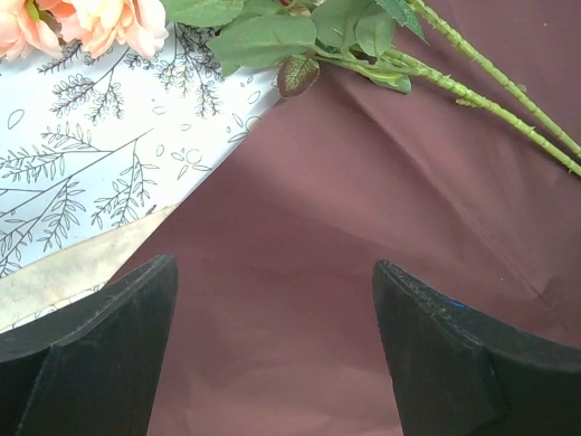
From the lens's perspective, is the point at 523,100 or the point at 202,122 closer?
the point at 202,122

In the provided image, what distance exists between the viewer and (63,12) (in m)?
0.166

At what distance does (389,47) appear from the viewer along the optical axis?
22.2 cm

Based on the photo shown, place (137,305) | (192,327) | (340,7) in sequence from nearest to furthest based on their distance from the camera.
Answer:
(137,305)
(340,7)
(192,327)

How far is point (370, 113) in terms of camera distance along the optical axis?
247 millimetres

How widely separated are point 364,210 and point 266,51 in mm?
107

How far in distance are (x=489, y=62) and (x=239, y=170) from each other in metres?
0.155

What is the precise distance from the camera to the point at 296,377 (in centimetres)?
27.1

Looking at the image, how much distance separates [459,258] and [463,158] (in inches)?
2.52

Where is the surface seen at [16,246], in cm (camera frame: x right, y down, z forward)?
(-14.2, 1.5, 22.1)

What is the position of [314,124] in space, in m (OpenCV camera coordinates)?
(0.013, -0.051, 0.240)

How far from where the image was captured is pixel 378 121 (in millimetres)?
249

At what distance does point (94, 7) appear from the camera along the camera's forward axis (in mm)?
147

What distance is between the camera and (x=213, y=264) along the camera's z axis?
0.247 metres

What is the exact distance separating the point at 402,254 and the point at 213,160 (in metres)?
0.127

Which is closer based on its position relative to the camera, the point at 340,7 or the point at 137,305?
the point at 137,305

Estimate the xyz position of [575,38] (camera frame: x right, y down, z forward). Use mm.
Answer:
(175, -110, 270)

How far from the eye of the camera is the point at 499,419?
66 mm

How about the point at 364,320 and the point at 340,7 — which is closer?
the point at 340,7

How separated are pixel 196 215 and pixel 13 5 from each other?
123mm

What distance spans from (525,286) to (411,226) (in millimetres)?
101

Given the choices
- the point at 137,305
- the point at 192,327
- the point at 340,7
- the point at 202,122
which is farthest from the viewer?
the point at 192,327

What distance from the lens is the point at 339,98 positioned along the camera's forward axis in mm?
241
